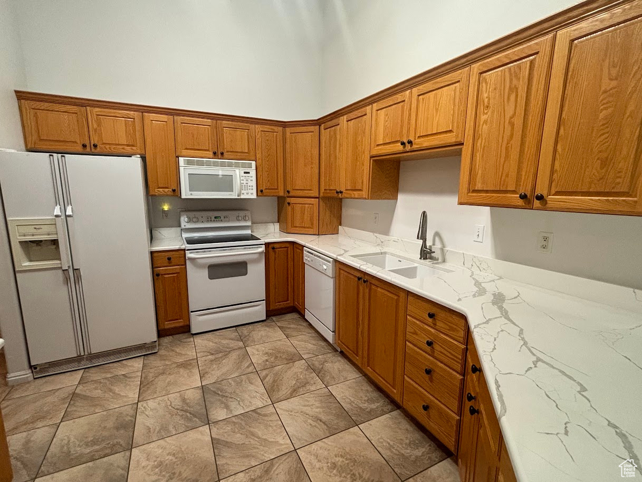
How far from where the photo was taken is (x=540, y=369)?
2.95 feet

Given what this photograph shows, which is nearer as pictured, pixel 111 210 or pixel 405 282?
pixel 405 282

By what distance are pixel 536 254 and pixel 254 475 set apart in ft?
6.43

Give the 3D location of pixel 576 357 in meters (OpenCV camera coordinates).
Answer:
(0.86, 0.39, 0.97)

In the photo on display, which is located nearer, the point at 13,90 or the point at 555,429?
the point at 555,429

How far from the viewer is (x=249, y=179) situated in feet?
10.5

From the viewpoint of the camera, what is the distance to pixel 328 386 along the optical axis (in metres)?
2.21

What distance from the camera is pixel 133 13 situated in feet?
9.43

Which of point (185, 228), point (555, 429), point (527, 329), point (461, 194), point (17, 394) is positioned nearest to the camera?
point (555, 429)

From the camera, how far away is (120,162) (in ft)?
7.55

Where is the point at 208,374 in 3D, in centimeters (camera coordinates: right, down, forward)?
(-91, 108, 234)

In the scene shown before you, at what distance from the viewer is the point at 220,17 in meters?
3.20

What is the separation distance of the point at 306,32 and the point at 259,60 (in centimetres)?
72

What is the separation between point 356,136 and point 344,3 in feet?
6.01

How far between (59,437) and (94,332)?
86 centimetres

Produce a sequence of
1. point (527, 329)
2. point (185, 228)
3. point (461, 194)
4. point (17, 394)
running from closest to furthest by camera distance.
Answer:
point (527, 329), point (461, 194), point (17, 394), point (185, 228)

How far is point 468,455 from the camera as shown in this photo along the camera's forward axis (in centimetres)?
131

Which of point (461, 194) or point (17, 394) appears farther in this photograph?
point (17, 394)

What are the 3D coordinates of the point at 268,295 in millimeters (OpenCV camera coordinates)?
(-601, 619, 3291)

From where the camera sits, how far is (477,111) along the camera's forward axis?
5.19 feet

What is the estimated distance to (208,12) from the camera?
3.14 metres

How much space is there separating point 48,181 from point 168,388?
1.75 meters

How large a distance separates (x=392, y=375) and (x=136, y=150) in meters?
2.96
